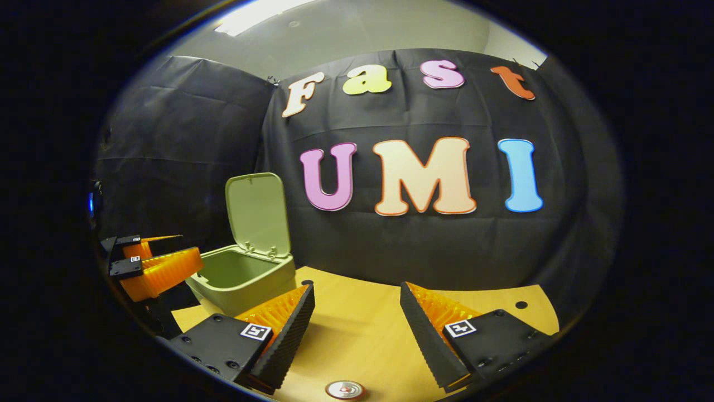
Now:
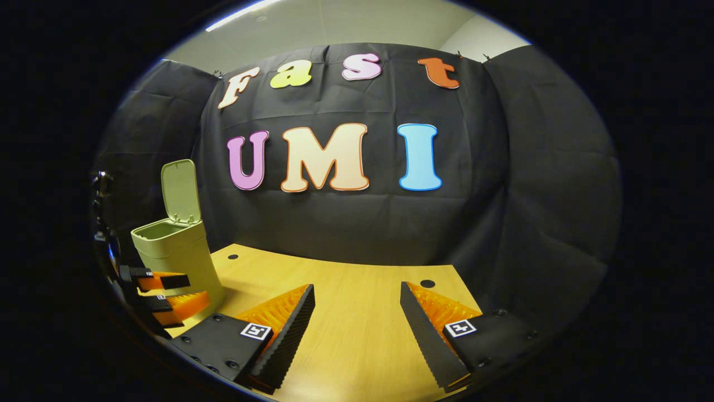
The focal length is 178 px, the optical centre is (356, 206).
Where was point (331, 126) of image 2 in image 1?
[429, 140]
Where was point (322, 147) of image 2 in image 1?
[423, 164]
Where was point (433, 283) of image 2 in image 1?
[525, 305]
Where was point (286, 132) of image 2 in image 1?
[377, 145]
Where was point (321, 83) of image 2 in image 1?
[404, 90]
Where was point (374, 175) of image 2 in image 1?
[480, 196]
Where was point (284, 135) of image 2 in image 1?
[375, 148]
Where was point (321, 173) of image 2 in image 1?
[423, 194]
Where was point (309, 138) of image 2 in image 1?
[406, 153]
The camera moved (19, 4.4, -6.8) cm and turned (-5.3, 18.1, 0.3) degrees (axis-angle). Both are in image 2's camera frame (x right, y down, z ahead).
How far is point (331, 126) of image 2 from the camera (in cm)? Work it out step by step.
Match in image 1: (429, 140)
Lens distortion: too large to triangulate
Estimated depth ≈ 67.4 cm
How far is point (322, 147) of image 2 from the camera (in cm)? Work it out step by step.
Match in image 1: (423, 164)
Lens distortion: too large to triangulate
Estimated depth ≈ 68.6 cm
